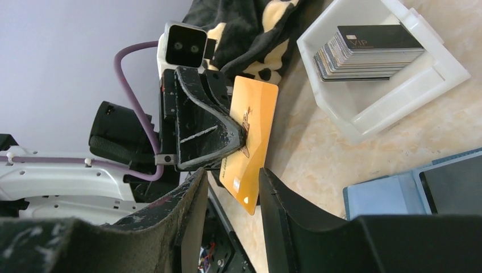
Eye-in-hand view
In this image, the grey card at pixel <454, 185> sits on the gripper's right.
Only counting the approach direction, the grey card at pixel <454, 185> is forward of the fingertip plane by 2.3 cm.
